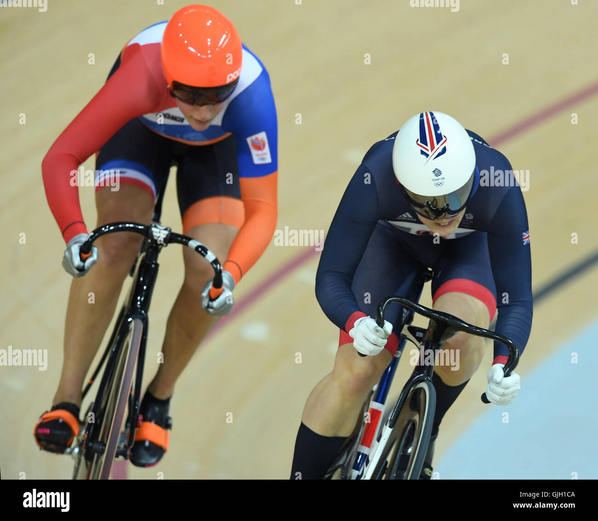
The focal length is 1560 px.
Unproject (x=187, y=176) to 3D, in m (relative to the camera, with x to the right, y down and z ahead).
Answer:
(-0.40, -0.31, 5.67)

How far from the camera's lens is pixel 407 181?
4.00 meters

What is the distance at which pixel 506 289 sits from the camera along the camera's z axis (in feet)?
14.2

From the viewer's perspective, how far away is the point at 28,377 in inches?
265

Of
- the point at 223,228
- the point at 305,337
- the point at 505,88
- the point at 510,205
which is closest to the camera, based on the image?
the point at 510,205

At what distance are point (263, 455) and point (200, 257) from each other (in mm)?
1231

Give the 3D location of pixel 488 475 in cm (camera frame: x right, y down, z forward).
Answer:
(73, 83, 600)

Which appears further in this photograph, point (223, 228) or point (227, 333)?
point (227, 333)

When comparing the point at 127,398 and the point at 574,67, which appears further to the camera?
the point at 574,67

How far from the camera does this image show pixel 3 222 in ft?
26.6

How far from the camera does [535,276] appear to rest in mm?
7715

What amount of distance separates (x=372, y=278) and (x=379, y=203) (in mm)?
399

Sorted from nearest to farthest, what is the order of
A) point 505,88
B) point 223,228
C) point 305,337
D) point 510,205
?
point 510,205 < point 223,228 < point 305,337 < point 505,88

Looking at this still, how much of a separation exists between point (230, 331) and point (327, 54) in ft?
11.4

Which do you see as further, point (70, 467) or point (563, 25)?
point (563, 25)

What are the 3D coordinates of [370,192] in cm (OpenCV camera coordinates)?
(20, -19, 434)

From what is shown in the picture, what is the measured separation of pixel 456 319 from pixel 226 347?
325 cm

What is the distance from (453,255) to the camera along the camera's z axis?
188 inches

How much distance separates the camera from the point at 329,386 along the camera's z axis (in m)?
4.67

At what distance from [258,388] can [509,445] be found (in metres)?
1.19

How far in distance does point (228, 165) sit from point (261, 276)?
208 centimetres

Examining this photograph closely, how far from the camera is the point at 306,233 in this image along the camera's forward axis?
320 inches

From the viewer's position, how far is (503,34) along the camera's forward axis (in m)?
10.5
